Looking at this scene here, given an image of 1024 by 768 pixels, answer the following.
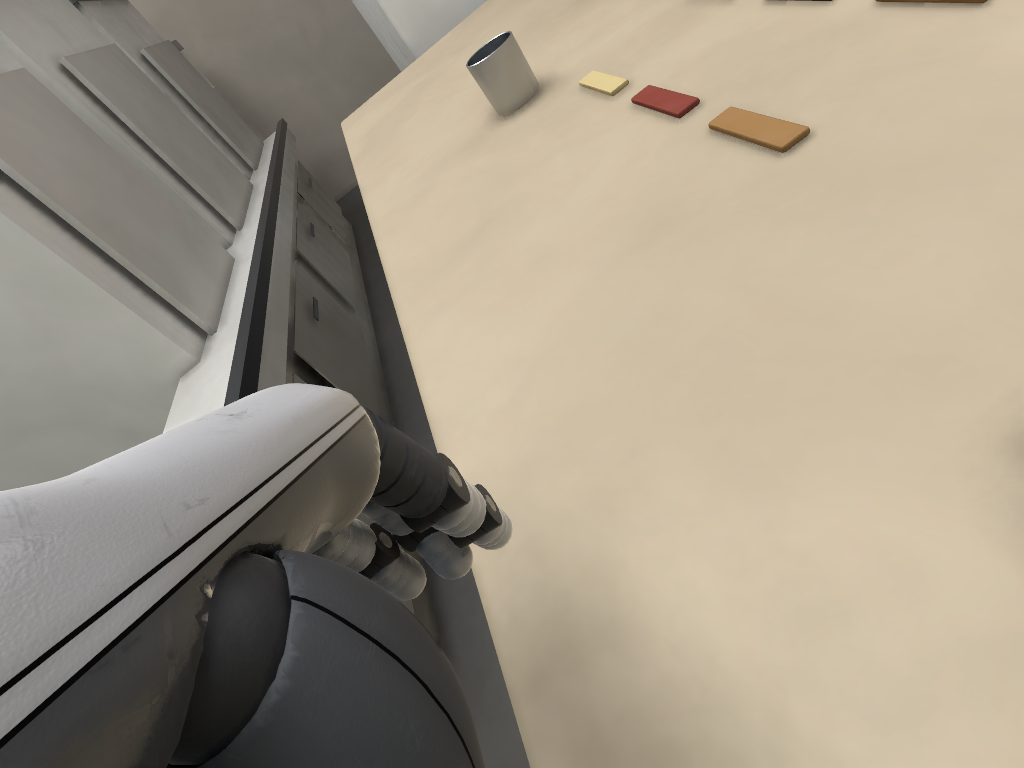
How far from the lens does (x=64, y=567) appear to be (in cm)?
7.4

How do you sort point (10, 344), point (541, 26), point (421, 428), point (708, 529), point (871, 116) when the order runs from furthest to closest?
point (421, 428) > point (10, 344) > point (541, 26) > point (871, 116) > point (708, 529)

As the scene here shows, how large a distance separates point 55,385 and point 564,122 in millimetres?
1409

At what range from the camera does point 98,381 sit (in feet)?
4.91

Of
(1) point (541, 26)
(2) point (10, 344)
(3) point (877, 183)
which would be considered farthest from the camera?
(2) point (10, 344)

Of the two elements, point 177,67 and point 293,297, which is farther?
point 177,67

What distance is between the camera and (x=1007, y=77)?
43.6 centimetres

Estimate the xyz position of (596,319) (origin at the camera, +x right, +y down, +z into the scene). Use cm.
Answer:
(7.4, -5.7, 52.3)

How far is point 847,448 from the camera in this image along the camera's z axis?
328 millimetres

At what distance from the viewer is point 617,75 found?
0.85 meters

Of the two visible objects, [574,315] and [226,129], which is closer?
[574,315]

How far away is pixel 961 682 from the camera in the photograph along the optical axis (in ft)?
0.79

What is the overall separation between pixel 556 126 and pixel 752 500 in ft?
2.25

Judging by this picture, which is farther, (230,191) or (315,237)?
(315,237)

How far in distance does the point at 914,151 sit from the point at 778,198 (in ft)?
0.31

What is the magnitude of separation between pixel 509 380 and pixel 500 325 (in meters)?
0.09

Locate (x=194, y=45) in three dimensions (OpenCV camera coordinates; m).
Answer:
(-2.124, -2.264, 3.974)

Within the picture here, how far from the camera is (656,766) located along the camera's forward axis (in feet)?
0.93

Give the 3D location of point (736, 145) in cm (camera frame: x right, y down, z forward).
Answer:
(21.7, -23.0, 57.4)

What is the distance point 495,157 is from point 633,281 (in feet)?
1.59

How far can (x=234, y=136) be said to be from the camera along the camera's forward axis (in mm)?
3171

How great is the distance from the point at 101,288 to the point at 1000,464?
1.64 meters

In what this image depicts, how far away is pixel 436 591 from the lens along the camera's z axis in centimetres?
158.6
